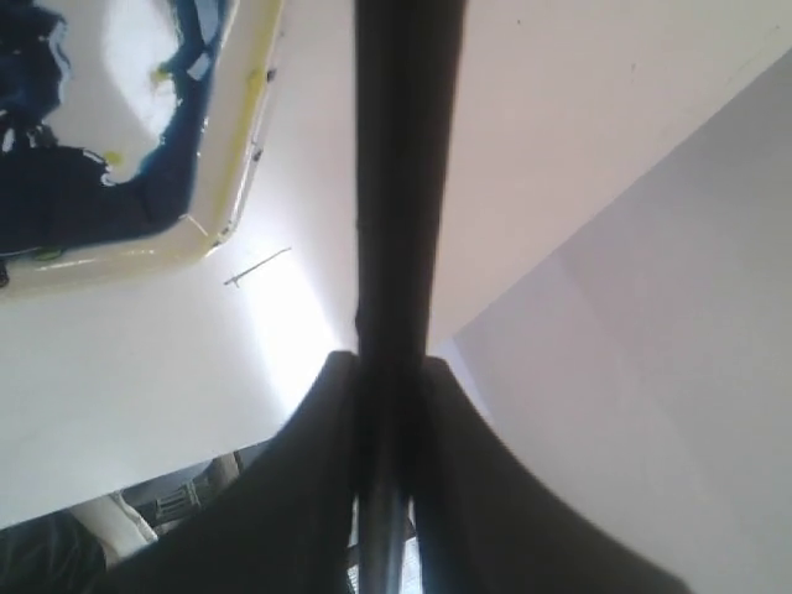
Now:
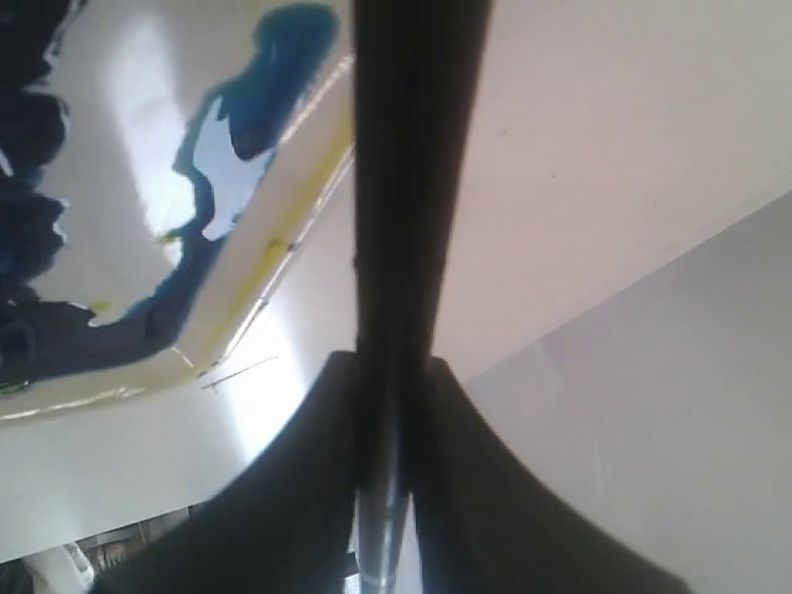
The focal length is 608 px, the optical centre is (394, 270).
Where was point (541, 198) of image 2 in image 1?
[510, 46]
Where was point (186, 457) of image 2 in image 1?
[222, 375]
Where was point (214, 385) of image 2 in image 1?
[235, 281]
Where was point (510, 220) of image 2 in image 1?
[485, 76]
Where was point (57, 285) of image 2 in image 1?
[69, 126]
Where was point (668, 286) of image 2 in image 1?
[671, 179]
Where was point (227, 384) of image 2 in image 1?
[246, 281]
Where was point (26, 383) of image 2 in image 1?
[59, 252]
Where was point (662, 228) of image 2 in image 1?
[647, 98]
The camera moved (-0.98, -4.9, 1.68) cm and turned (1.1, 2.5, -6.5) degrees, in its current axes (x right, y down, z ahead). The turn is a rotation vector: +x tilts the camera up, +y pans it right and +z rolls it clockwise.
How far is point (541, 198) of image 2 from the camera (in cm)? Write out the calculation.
Match in image 1: (510, 46)
Lens distortion: small
With the camera's turn undone = (510, 46) rotated by (-1.1, -2.5, 6.5) degrees = (506, 74)
Shift in y = 74 - 198 = -124 px
Pixels from centre = 74 - 270 = -196 px
Depth = (focal length * move down - pixels from centre * move ahead) / shift = (608 * (-4.9) - (-196) * 1.68) / (-124) = (-2979.2 - (-329.28)) / (-124) = -2649.92 / (-124) = 21.4 cm
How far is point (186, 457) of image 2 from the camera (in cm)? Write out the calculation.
Match in image 1: (222, 375)
Lens distortion: small
With the camera's turn undone = (222, 375) rotated by (-1.1, -2.5, 6.5) degrees = (181, 367)
Shift in y = 367 - 457 = -90 px
Pixels from centre = 367 - 270 = 97 px
Depth = (focal length * move down - pixels from centre * move ahead) / shift = (608 * (-4.9) - 97 * 1.68) / (-90) = (-2979.2 - 162.96) / (-90) = -3142.16 / (-90) = 34.9 cm
